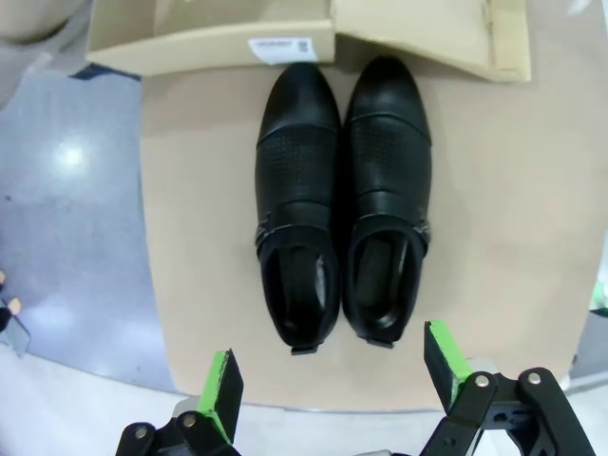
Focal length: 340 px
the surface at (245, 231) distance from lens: 37.6 centimeters.
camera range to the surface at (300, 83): 30.0 centimeters.
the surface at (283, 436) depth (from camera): 150.5 centimeters.
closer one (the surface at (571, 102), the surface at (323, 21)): The surface at (323, 21).
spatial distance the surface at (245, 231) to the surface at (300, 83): 16.9 centimeters.
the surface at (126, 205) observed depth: 126.9 centimeters.
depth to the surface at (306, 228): 27.6 centimeters.
